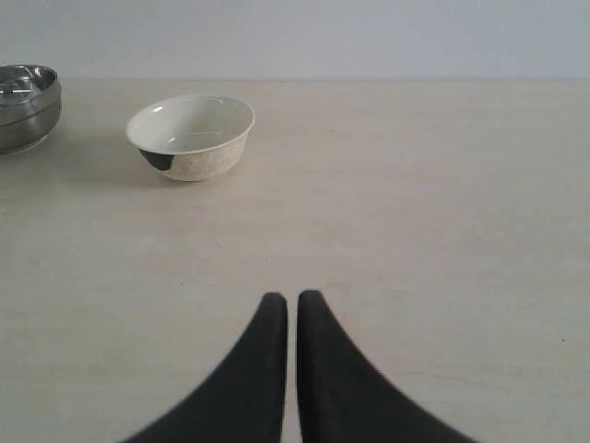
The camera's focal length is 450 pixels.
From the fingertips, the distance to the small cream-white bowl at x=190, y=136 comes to 0.413 metres.
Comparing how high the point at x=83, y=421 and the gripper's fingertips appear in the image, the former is lower.
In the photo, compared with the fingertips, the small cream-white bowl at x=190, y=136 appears higher.
